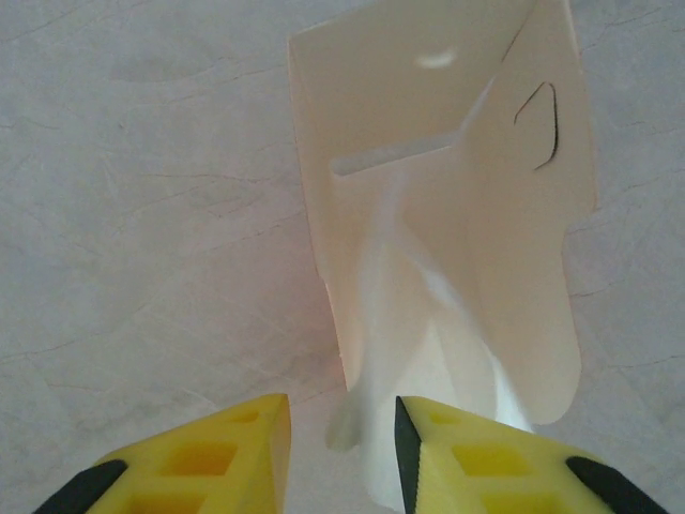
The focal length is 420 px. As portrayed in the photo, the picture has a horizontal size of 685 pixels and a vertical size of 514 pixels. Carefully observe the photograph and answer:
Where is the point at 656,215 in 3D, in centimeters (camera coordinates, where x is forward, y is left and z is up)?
(17.7, -13.6, 1.8)

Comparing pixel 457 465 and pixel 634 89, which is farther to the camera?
pixel 634 89

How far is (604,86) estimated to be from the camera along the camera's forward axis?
180mm

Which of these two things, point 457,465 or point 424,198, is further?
point 424,198

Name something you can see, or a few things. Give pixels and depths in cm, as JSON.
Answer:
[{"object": "coffee filter", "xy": [413, 354], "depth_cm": 18.0}]

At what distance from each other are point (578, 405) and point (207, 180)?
7.39 inches

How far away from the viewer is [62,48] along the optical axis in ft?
0.633

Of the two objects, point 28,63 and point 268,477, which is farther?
point 28,63

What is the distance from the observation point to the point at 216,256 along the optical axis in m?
0.187

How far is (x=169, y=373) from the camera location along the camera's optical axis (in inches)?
7.34

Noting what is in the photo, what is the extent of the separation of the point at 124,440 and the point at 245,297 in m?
0.085

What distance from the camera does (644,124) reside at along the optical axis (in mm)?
178

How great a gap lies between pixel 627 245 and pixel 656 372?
5.4 cm

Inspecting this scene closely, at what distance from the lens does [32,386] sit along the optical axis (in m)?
0.190

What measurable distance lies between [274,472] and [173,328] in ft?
0.421

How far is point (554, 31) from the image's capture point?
8.1 centimetres

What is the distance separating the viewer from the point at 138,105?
0.190 meters

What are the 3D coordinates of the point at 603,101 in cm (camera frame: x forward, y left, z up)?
(17.9, -11.4, 6.8)
